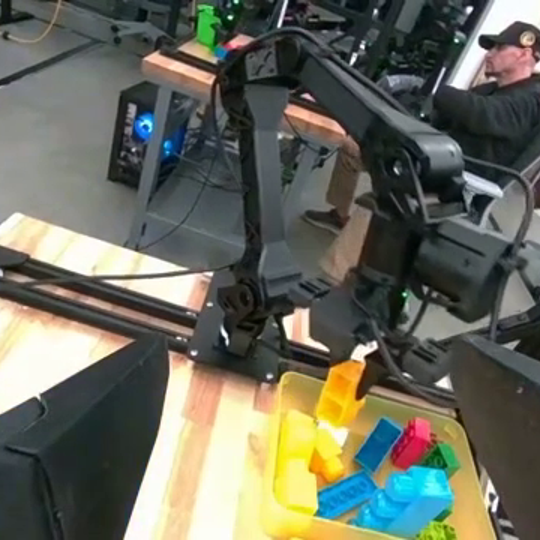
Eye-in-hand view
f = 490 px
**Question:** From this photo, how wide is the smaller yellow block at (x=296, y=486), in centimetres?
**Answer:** Around 4.3 centimetres across.

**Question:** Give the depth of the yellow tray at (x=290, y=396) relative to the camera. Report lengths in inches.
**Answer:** It's roughly 24.9 inches from the lens.

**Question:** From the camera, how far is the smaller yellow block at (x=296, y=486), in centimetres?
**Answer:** Around 49.2 centimetres.

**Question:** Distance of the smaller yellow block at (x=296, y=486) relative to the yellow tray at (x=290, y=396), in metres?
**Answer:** 0.152 metres or so.

